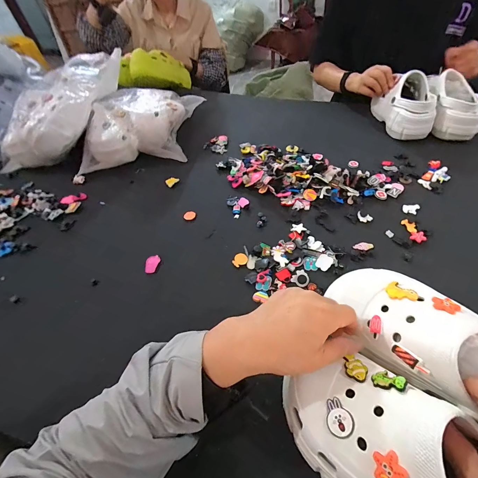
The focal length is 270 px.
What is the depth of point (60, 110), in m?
0.599
